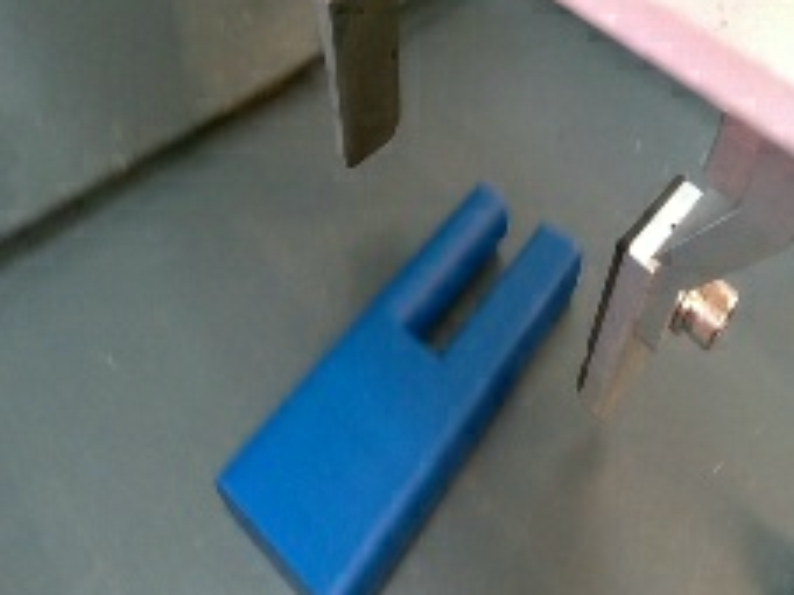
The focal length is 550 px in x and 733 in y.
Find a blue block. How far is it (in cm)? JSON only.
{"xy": [344, 477], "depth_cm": 11.8}
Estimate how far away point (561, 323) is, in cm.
16.1
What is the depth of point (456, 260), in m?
0.15
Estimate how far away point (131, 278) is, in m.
0.17
